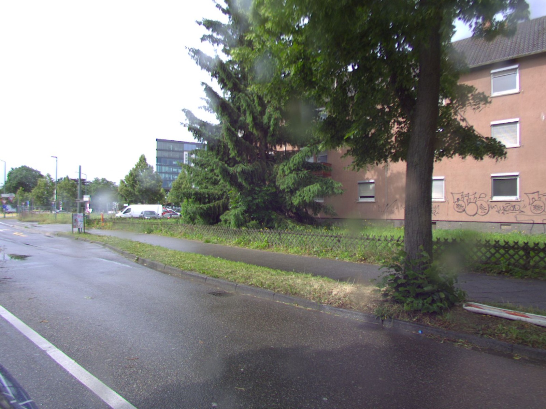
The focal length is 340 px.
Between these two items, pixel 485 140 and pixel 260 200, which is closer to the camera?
pixel 485 140

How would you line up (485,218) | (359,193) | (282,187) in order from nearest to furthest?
(282,187)
(485,218)
(359,193)

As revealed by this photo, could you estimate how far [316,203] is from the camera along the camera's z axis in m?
20.3

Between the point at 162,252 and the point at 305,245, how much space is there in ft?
16.7

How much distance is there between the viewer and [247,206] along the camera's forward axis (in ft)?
57.7

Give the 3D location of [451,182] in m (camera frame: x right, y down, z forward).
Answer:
(10.27, -1.21, 19.76)

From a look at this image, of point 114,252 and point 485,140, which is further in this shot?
point 114,252

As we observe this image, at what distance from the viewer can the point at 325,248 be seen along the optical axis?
10537 mm

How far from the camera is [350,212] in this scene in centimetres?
2380

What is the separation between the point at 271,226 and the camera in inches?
694

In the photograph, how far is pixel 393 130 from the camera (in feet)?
17.1

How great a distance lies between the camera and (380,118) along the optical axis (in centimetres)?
535

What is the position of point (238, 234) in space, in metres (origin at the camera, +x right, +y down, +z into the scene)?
(-1.42, 1.17, 13.81)

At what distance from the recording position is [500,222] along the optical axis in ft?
59.9

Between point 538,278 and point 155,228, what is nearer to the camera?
point 538,278

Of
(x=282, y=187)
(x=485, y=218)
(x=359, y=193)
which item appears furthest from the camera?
(x=359, y=193)

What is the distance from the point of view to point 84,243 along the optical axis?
54.7 ft

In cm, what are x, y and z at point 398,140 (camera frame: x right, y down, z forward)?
(245, -121, 670)

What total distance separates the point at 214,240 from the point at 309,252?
5.46 meters

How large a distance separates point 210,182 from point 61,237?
30.7 ft

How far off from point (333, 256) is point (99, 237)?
46.7ft

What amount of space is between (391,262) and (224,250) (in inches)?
232

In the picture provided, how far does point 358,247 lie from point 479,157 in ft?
16.2
